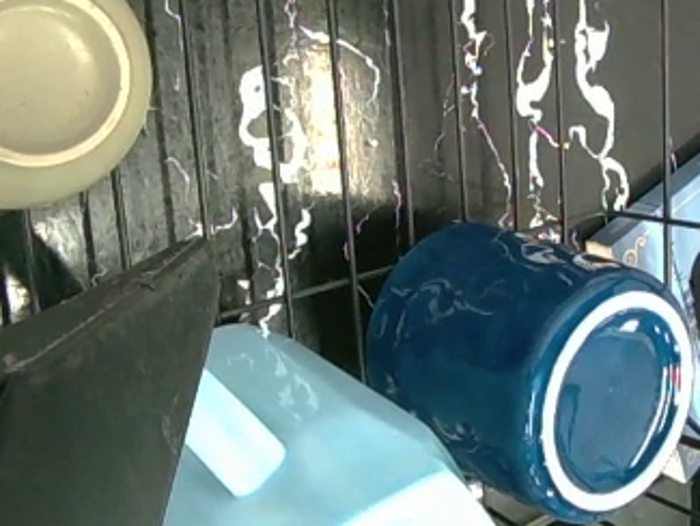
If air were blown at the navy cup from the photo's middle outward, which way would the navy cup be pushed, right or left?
right

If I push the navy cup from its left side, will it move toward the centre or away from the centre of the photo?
away from the centre

